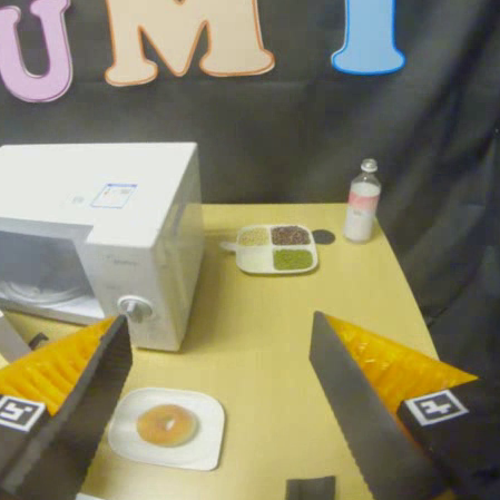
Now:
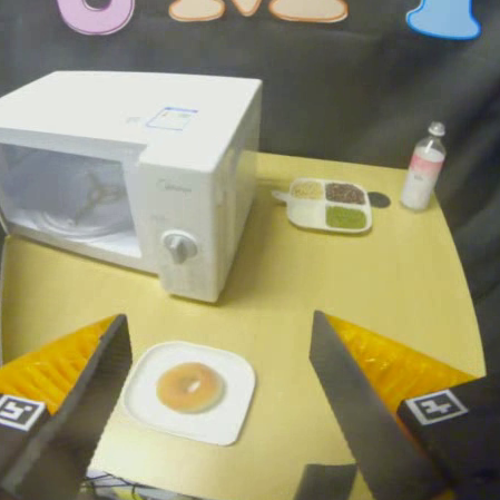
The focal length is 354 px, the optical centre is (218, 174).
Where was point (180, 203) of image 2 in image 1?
[129, 273]
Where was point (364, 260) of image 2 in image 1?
[315, 295]
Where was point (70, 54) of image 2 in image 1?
[17, 119]
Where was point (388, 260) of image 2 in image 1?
[337, 294]
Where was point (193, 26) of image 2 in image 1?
[129, 89]
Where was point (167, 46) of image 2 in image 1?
[108, 108]
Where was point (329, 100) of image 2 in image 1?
[264, 147]
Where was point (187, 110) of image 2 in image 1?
[127, 185]
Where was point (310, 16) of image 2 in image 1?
[239, 70]
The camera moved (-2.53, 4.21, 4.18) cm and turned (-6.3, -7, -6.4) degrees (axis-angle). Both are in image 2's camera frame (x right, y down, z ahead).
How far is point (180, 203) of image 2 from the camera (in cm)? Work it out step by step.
In image 1: (129, 273)
Lens distortion: too large to triangulate
Estimated depth ≈ 36.2 cm
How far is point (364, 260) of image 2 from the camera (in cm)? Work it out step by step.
In image 1: (315, 295)
Lens distortion: too large to triangulate
Estimated depth ≈ 51.6 cm
